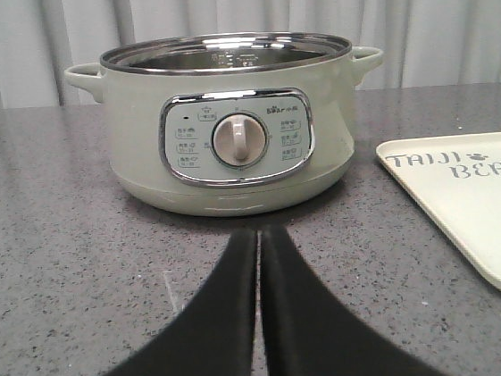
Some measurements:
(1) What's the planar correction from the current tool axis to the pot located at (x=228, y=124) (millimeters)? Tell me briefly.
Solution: You'd move 16 millimeters left and 31 millimeters down.
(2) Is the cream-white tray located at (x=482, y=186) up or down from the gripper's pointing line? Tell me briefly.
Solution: Move down.
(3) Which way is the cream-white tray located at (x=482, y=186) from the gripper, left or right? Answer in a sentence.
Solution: The lateral correction needed for the cream-white tray located at (x=482, y=186) is to the right.
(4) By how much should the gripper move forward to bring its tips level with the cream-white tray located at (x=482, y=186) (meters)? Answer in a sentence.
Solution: The approach depth from the fingertips to the cream-white tray located at (x=482, y=186) is about 0.262 meters.
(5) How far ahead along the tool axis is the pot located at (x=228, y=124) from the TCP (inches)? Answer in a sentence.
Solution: Ignoring sideways offset, the pot located at (x=228, y=124) is ahead of the fingertips along the gripper's pointing direction by 7.9 inches.
